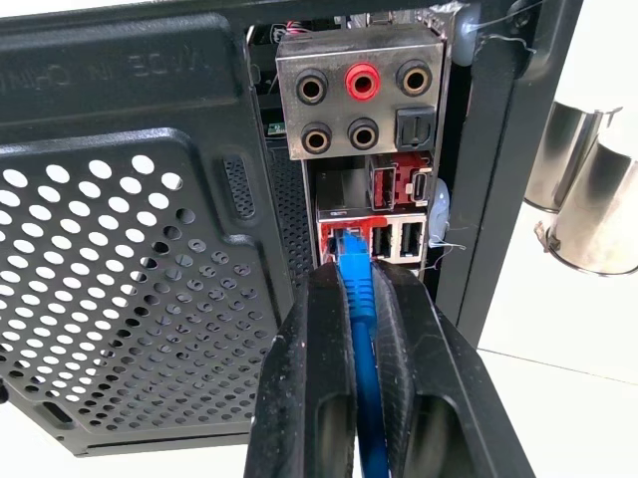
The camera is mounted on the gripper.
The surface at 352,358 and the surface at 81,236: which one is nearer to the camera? the surface at 352,358
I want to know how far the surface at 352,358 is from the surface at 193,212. 7.0 centimetres
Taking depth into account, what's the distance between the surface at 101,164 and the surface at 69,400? 12.3 centimetres
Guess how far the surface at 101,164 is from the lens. 10.1 centimetres
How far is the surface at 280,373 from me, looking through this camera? 6.2 centimetres
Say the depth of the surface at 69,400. 16.8 centimetres
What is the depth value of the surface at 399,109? 10.1 centimetres
